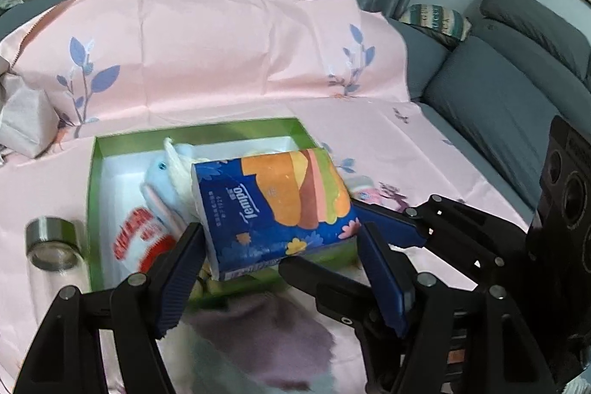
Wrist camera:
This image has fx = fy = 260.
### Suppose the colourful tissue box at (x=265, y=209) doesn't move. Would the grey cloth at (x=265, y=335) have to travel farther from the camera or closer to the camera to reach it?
Closer

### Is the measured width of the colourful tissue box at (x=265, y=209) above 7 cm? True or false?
False

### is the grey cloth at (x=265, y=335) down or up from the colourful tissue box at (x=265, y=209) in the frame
Down

